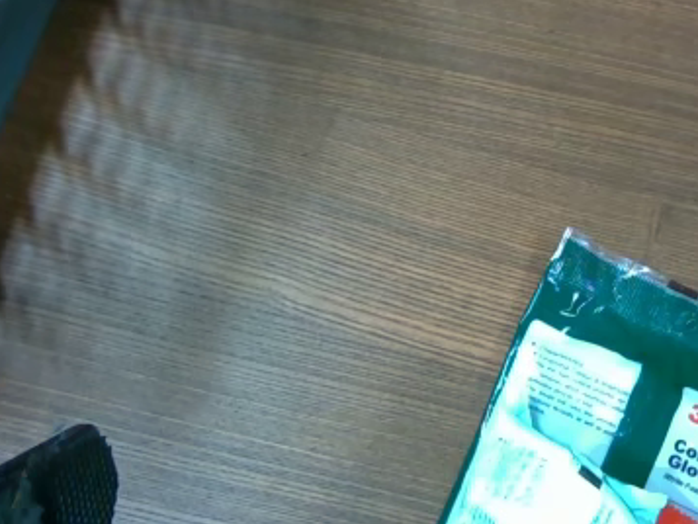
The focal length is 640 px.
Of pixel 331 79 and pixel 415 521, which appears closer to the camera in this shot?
pixel 415 521

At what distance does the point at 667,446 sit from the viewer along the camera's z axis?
255 millimetres

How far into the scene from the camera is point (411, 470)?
28.0cm

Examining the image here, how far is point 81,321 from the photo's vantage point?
0.312m

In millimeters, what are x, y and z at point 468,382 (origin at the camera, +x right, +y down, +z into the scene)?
(54, 54, 285)

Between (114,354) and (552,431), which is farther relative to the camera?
(114,354)

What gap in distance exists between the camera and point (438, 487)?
27.7 centimetres

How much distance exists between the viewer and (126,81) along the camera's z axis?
1.102 feet

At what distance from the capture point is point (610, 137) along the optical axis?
0.985 ft

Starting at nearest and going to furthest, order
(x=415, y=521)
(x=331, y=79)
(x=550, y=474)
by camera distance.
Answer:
(x=550, y=474) < (x=415, y=521) < (x=331, y=79)

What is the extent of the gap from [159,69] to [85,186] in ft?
0.227

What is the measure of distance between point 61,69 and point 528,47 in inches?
9.38

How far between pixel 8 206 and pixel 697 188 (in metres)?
0.333

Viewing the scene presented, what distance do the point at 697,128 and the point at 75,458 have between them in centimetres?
30.8

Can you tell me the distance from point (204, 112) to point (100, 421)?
0.152m

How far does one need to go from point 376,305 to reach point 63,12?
0.225m

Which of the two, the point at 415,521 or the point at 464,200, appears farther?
the point at 464,200

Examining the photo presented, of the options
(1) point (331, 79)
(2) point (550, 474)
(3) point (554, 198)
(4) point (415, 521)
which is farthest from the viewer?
(1) point (331, 79)

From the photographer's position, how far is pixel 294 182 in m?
0.314

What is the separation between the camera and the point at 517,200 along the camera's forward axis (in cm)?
29.9

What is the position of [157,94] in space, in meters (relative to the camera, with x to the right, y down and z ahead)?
(-0.095, -0.084, 0.332)

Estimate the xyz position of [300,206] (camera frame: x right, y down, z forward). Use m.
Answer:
(-0.022, -0.027, 0.311)

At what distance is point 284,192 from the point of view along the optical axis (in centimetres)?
31.4
